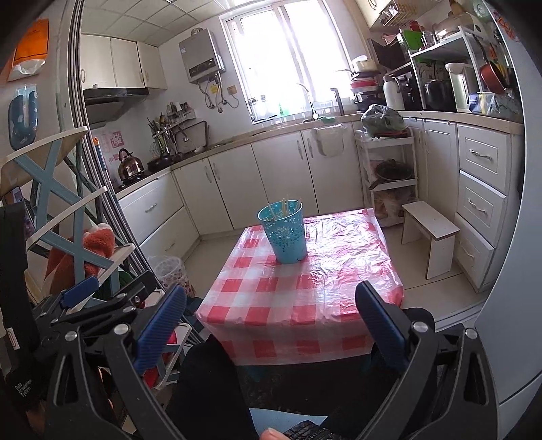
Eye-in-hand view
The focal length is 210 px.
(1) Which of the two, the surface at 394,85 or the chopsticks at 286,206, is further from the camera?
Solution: I'd go with the surface at 394,85.
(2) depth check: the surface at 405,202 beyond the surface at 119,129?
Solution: No.
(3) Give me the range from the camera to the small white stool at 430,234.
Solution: I'd say 0.76 meters.
